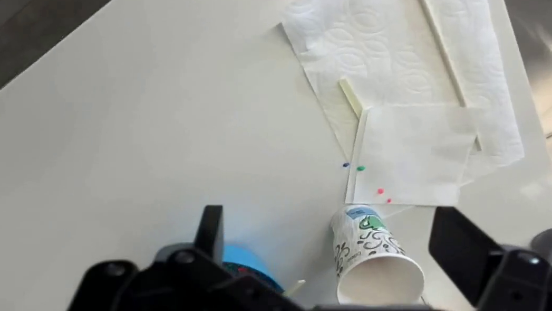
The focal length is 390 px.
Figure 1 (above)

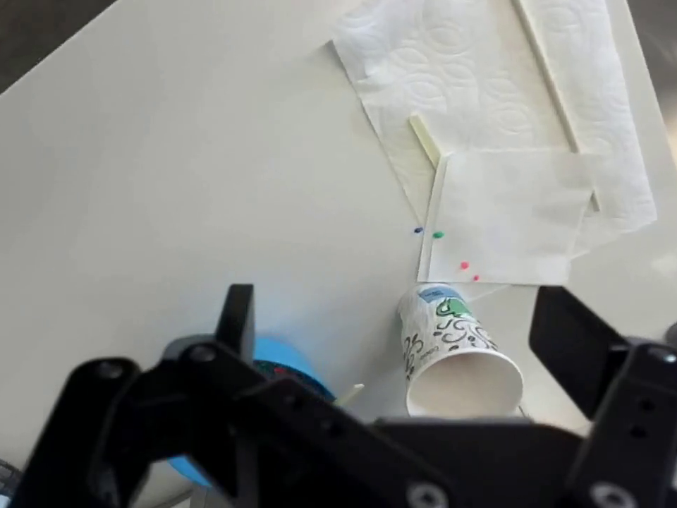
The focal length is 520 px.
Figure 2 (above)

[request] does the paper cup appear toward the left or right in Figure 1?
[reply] right
